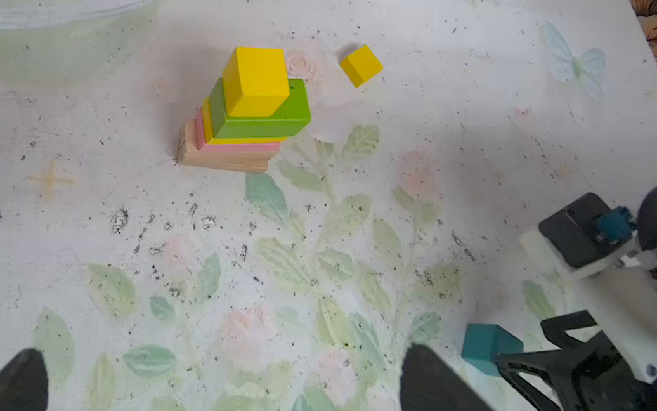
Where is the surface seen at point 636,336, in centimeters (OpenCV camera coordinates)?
(16.7, 6.4, 30.6)

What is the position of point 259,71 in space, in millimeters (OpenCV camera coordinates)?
(-40, -72, 236)

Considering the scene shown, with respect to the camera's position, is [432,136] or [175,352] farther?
[432,136]

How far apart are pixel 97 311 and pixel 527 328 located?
0.389 m

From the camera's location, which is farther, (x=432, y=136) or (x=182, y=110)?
(x=432, y=136)

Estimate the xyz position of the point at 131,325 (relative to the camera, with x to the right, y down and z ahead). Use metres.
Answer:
(-0.141, 0.080, 0.298)

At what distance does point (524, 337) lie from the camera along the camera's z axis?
0.472 metres

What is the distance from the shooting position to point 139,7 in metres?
0.342

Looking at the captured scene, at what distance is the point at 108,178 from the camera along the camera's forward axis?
305 millimetres

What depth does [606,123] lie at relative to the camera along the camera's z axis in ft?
2.022

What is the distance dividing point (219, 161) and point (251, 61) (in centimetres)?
11.5

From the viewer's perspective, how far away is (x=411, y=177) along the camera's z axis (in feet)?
1.476

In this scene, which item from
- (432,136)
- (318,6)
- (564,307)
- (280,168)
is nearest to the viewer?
(280,168)

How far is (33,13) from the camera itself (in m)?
0.294

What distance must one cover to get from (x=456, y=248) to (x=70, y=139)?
0.362 meters

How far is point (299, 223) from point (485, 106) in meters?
0.272

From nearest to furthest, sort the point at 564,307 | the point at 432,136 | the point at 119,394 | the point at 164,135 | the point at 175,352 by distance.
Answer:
the point at 119,394
the point at 175,352
the point at 164,135
the point at 432,136
the point at 564,307

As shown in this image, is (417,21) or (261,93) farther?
(417,21)

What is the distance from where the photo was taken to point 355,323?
388 millimetres

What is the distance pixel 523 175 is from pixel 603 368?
0.243 m

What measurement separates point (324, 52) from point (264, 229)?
18.5 cm

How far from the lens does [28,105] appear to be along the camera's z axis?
0.927ft

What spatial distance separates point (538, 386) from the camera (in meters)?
0.391
